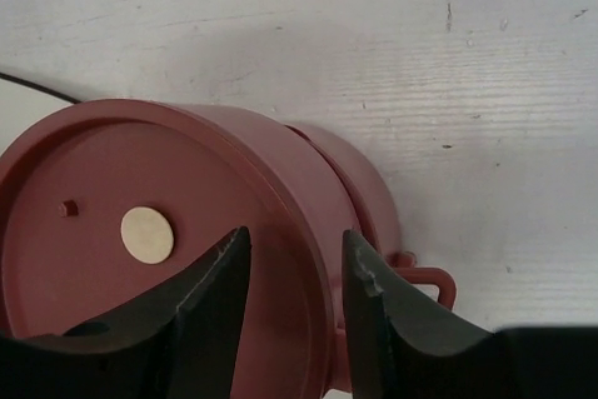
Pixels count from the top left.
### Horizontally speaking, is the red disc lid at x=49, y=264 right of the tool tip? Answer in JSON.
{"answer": false}

